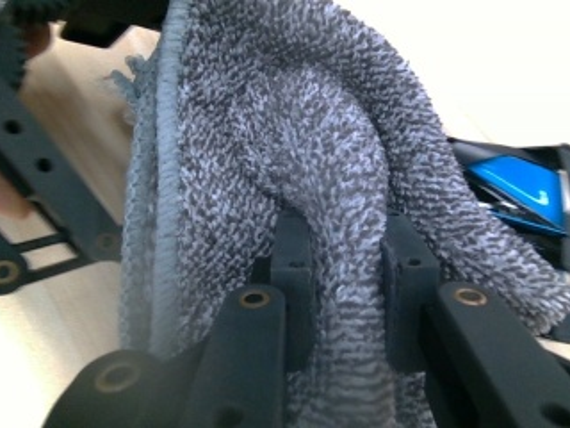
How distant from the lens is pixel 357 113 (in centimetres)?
8.7

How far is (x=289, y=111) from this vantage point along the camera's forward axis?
0.291 feet

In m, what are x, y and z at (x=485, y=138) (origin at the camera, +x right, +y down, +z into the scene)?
(0.090, -0.034, 0.168)

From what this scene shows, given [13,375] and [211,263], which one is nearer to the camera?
[211,263]

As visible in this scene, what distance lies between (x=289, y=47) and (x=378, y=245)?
0.050 m

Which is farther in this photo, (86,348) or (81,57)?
(81,57)

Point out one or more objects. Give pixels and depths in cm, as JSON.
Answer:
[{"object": "grey terry cloth towel", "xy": [301, 141], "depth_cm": 8.6}]

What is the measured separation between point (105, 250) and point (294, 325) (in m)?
0.052

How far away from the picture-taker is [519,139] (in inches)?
6.65

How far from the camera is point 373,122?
3.63 inches

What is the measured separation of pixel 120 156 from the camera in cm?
16.1

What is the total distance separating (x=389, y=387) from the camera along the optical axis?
2.87 inches

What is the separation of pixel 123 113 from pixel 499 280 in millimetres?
155

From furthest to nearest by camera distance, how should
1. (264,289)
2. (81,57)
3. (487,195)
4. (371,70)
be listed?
(81,57)
(487,195)
(371,70)
(264,289)

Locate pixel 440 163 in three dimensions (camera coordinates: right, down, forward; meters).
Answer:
(0.037, -0.012, 0.091)

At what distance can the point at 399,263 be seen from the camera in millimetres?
70

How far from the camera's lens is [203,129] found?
8.7 centimetres
